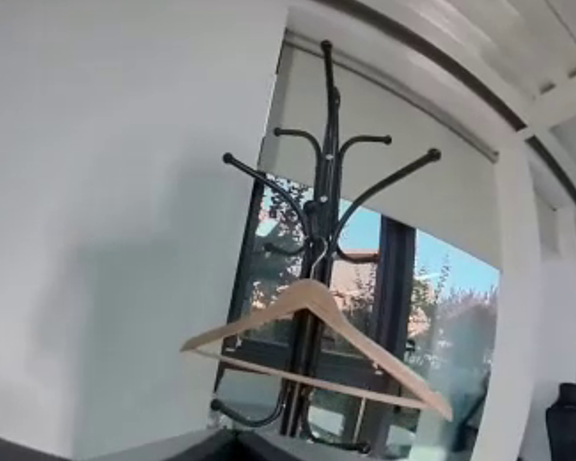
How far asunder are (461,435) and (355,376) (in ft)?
3.68

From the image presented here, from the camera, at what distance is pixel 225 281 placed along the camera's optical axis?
64.8cm

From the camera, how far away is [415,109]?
1.48 meters

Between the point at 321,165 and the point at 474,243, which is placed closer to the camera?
the point at 321,165

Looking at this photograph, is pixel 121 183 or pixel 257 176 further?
pixel 121 183

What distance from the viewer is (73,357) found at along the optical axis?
460mm

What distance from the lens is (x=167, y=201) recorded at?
65.8cm

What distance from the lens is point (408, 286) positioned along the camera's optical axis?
113.8 cm

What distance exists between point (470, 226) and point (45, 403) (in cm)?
193.6

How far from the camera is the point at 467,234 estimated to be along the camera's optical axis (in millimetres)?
1373

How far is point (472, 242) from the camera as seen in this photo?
54.33 inches

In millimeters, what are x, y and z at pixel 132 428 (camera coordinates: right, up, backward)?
(-367, -466, -457)

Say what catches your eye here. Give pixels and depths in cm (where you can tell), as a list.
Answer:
- rack (328, 178): 52.0 cm
- hanger (318, 337)

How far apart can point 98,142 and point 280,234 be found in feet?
2.29

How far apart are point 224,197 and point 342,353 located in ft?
2.49

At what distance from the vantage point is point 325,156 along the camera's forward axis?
538mm

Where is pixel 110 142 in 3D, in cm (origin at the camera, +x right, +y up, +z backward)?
(-47.5, 26.7, -65.3)
